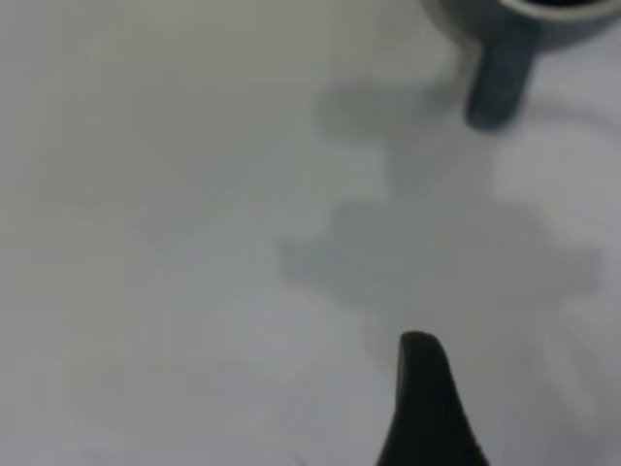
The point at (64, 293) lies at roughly 34.8 centimetres from the camera.
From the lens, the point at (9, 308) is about 35.7 centimetres away.
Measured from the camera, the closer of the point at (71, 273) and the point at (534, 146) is the point at (534, 146).
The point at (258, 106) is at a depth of 30.6 centimetres.
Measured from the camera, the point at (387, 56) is 29.1 centimetres away.
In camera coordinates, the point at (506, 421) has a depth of 32.4 centimetres.
